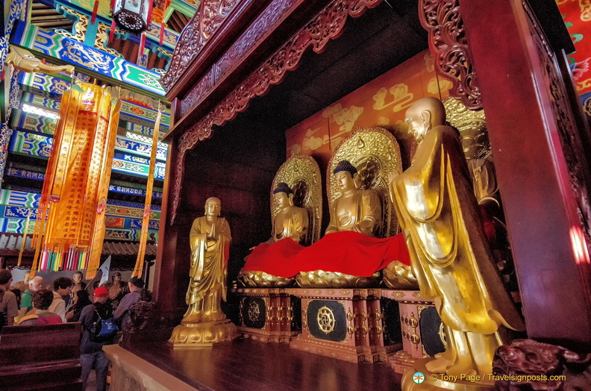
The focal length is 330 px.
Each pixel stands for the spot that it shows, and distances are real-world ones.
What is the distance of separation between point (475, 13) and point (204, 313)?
3055mm

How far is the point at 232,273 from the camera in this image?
12.8 feet

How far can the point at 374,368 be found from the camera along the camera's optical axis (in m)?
2.01

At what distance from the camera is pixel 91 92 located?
606cm

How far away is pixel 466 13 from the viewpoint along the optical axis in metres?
1.44

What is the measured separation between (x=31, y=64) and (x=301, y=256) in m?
5.01

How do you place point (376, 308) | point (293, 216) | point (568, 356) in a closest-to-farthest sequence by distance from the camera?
point (568, 356)
point (376, 308)
point (293, 216)

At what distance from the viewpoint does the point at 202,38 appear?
352 centimetres

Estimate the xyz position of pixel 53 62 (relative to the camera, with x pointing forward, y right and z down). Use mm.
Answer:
(5582, -4116, -2264)

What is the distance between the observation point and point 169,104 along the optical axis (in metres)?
8.70

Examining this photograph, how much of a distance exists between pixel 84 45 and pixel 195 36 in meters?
3.56

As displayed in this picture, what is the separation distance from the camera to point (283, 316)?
3.02 metres

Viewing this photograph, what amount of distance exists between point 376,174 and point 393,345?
5.68 ft

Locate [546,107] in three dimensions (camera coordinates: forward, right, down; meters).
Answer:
(1.21, 0.93, -0.32)

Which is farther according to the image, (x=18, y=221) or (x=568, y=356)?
(x=18, y=221)

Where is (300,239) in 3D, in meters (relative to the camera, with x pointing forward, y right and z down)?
(3.64, 0.05, 0.48)

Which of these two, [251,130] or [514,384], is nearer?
[514,384]

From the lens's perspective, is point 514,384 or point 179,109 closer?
point 514,384

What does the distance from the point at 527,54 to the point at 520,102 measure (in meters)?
0.19

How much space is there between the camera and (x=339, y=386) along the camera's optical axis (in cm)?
166

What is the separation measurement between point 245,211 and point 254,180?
0.45 metres

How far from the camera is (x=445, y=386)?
1229 millimetres

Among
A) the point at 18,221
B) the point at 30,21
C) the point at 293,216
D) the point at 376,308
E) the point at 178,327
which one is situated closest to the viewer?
the point at 376,308
